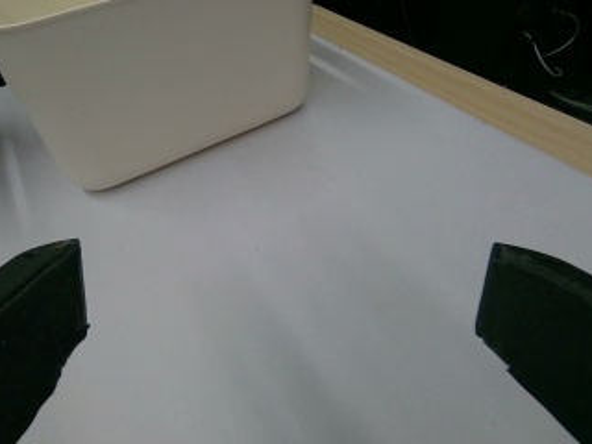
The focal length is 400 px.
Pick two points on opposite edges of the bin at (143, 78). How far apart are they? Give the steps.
Physical size: about 24.3 cm
Edge pixels: (15, 95), (304, 95)
Size in the image = 304 - 15 = 289 px
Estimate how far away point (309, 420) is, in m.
0.21
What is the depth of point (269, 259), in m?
0.28
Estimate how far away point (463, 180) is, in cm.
31.1
